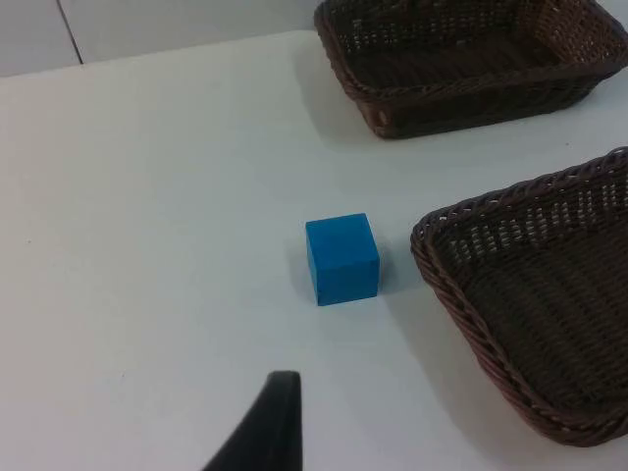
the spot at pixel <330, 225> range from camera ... 47.0 centimeters
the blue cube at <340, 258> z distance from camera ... 44.7 centimeters
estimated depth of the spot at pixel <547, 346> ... 43.7 centimeters
